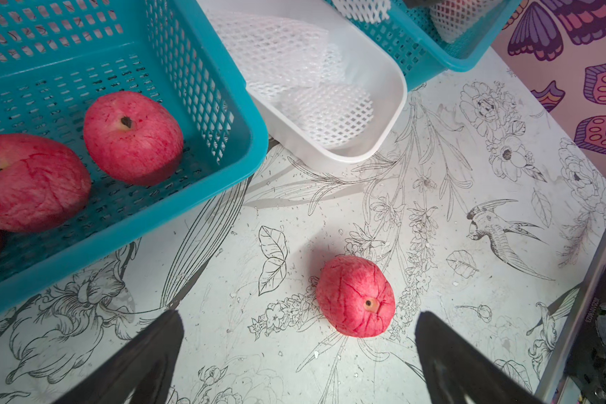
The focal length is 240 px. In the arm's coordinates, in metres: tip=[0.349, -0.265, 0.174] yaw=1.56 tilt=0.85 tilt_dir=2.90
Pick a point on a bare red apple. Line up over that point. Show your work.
Bare red apple: pixel (355, 296)
Going straight down, the gripper lands at: (261, 299)
Gap right in the picture ≈ 0.074 m
Gap up in the picture ≈ 0.005 m
Picture right, in the arm's axes = (cos(yaw), sin(yaw)) = (cos(1.56), sin(1.56)) = (0.011, 1.000)
Picture up, in the arm's axes = (-sin(yaw), cos(yaw)) = (-1.000, 0.011)
Move = gap right * picture right + gap up * picture up = 0.074 * (0.011, 1.000) + 0.005 * (-1.000, 0.011) = (-0.004, 0.074) m
Goal = tip + move = (0.349, -0.265) + (-0.004, 0.074) = (0.345, -0.191) m
Length of the move = sqrt((-0.004)^2 + 0.074^2) = 0.074 m
Lined up already (within 0.02 m)? 0.074 >= 0.02, so no
